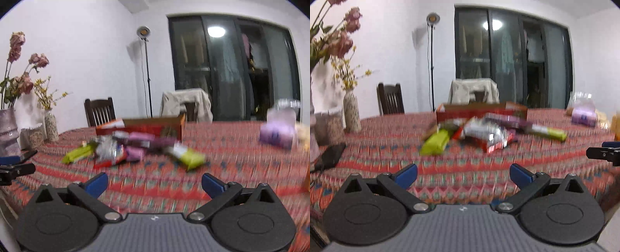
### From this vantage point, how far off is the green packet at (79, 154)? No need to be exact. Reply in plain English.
The camera is 40 cm from the green packet at (79, 154).

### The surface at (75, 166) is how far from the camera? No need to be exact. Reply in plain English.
The camera is 36 cm from the surface at (75, 166).

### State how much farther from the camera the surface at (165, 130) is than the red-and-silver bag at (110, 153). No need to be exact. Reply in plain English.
11 cm more distance.

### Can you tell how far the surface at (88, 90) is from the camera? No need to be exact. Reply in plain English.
Roughly 112 cm.

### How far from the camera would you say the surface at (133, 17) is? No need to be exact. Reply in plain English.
Looks like 181 cm.

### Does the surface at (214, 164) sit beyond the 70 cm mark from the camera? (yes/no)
no

